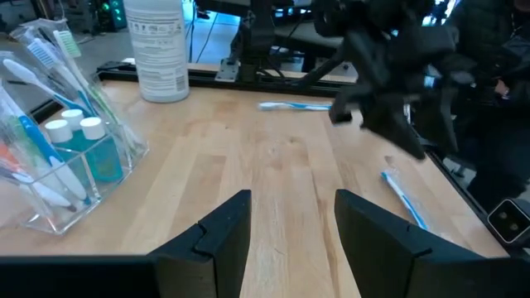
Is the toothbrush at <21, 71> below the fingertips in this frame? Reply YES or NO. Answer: NO.
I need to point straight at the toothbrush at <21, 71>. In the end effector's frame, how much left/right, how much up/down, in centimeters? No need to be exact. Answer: Move the gripper 29 centimeters left and 4 centimeters up.
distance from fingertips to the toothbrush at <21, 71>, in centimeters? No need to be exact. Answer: I estimate 37 centimeters.
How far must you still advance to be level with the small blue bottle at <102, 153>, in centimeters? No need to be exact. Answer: About 22 centimeters along the axis.
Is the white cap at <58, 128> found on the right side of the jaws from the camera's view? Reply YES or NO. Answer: NO
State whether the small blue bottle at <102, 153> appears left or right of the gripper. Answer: I'd say left.
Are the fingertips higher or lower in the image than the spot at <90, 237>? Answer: The fingertips are higher in the image.
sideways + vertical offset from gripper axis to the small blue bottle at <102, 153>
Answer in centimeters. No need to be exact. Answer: It's 22 centimeters left and 6 centimeters down.
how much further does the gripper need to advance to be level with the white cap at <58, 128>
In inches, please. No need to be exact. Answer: The white cap at <58, 128>: 8 inches.
